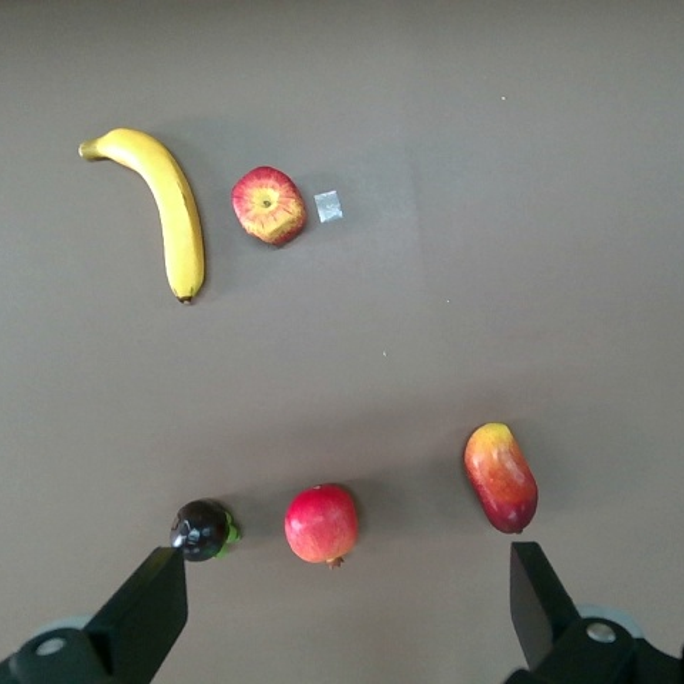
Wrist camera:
> I'm about to grab the apple at <270, 205>. How wide is it? In centimetres, please.
6.3 cm.
